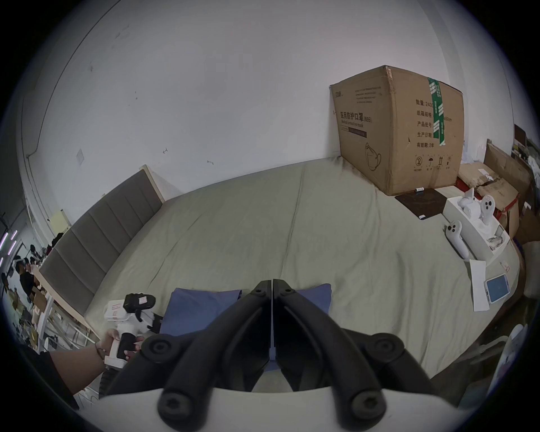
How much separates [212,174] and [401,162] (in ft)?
3.80

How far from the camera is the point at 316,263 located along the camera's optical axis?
1.270 feet

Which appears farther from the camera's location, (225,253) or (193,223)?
(193,223)

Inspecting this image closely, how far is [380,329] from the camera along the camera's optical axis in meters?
0.21

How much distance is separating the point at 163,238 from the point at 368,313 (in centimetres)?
86.6

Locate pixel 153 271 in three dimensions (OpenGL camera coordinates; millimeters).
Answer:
(-464, -221, -502)

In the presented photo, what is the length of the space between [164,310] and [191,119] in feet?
3.65

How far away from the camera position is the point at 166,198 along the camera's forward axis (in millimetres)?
1252

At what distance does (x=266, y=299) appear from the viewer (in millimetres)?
85

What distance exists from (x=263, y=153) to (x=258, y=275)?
2.848ft

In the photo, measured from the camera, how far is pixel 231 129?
3.105 ft

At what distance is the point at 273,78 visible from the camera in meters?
0.75

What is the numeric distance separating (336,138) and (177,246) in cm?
114.3

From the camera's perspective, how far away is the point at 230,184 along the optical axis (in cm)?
102.4

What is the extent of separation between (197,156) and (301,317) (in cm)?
122.4

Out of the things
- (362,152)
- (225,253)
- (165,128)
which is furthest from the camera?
(165,128)

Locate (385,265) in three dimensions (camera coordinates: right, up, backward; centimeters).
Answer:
(28.7, -12.3, -31.7)

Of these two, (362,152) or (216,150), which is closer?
(362,152)

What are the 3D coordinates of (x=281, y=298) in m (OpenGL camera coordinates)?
(0.006, -0.046, -0.082)

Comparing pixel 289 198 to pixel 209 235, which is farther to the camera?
pixel 289 198

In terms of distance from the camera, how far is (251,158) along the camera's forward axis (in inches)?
41.85

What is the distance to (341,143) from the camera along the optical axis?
94.4cm

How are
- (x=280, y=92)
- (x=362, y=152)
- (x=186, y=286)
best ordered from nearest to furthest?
(x=186, y=286), (x=362, y=152), (x=280, y=92)
